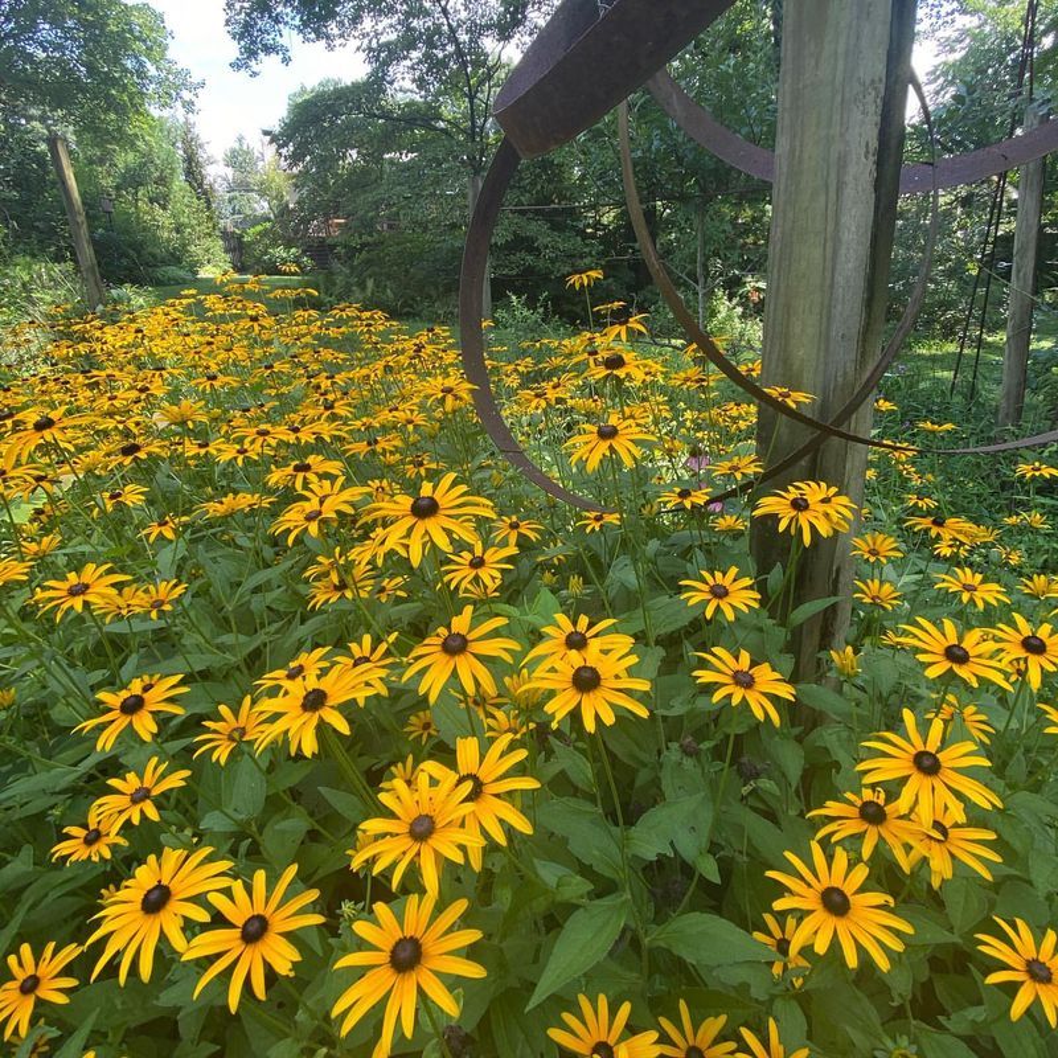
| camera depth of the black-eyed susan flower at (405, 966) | 32 cm |
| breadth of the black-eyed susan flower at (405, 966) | 7 cm |
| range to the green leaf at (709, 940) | 38 cm |
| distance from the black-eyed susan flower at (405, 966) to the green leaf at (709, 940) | 15 cm |
